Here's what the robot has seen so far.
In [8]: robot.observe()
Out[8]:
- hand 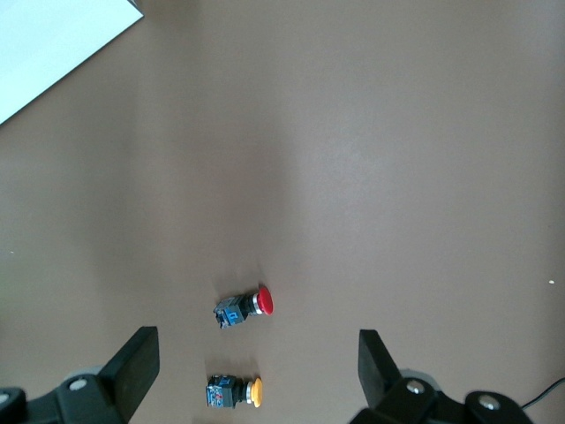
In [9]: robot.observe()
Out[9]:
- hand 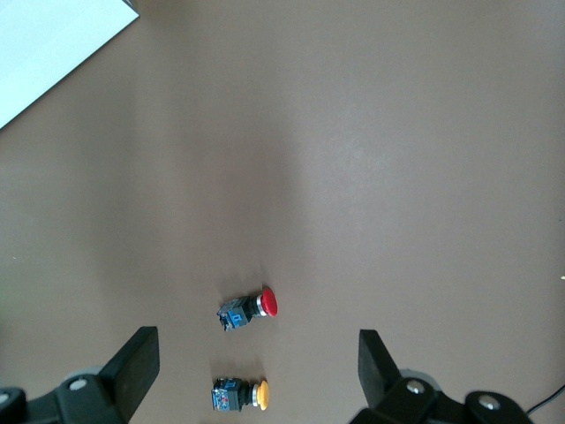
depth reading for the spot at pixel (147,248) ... 499 millimetres
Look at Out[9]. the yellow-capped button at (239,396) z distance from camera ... 500 millimetres
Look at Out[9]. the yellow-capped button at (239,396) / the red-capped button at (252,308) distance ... 143 millimetres
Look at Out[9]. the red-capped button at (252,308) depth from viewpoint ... 470 millimetres
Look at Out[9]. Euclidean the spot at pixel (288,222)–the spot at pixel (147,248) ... 210 millimetres
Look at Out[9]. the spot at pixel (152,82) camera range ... 459 millimetres
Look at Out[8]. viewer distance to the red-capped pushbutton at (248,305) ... 479 millimetres
